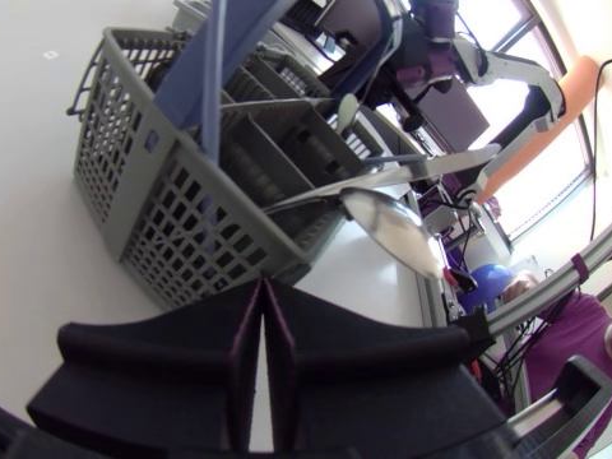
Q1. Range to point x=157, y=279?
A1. 15.0 centimeters.

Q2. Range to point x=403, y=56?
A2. 25.9 centimeters.

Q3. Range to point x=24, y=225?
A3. 11.7 centimeters.

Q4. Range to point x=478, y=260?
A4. 322.0 centimeters.

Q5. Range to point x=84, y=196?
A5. 15.7 centimeters.

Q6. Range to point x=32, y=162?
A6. 13.5 centimeters.

